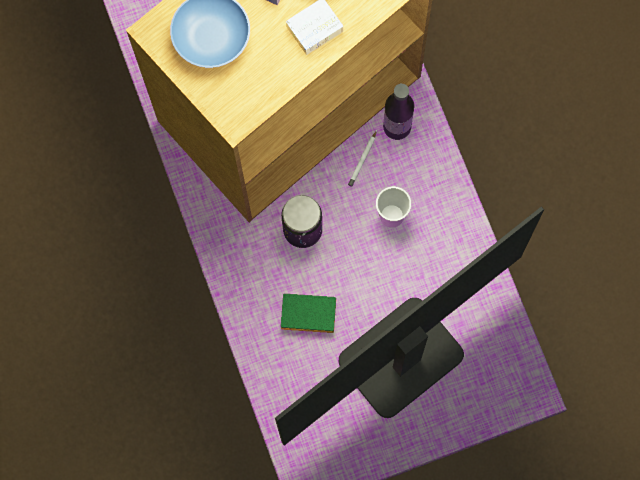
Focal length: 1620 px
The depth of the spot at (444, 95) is 432 centimeters.
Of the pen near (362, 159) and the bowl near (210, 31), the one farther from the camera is the pen.
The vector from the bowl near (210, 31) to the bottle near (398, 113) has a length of 52 centimeters.
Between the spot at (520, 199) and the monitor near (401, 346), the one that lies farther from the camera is the spot at (520, 199).
